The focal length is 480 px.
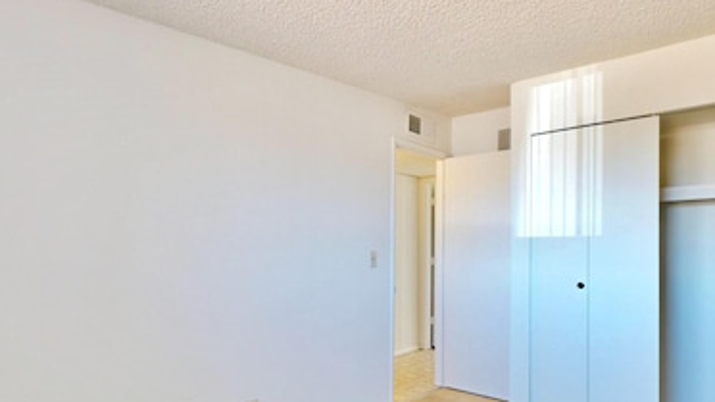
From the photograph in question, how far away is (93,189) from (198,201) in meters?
0.50

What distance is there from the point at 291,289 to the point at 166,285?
0.78 m

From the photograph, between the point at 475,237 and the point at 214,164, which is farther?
the point at 475,237

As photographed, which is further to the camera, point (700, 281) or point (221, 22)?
point (700, 281)

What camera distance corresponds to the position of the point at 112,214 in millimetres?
2159

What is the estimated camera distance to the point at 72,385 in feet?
6.47

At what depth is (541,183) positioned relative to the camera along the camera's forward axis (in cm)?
318

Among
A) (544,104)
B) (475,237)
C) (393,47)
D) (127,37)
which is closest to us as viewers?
(127,37)

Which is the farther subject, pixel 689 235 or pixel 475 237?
pixel 475 237

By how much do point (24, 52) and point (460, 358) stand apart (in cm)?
348

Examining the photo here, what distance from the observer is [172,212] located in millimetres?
2363

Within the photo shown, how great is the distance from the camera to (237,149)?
2.66 m

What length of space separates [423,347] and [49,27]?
453 cm

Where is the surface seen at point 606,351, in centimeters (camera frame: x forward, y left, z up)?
(282, -152, -92)

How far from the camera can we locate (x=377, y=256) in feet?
11.3

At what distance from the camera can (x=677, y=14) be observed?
233 cm

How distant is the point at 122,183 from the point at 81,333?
68 cm

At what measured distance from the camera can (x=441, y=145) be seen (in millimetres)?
4146

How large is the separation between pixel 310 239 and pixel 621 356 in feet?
6.61

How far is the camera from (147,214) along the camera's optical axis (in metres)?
2.27

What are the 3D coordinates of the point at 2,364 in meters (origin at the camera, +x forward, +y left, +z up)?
(1.81, 1.37, -0.64)

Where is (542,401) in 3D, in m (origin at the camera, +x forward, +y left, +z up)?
(3.03, -1.23, -1.33)

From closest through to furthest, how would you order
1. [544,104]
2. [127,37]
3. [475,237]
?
[127,37]
[544,104]
[475,237]
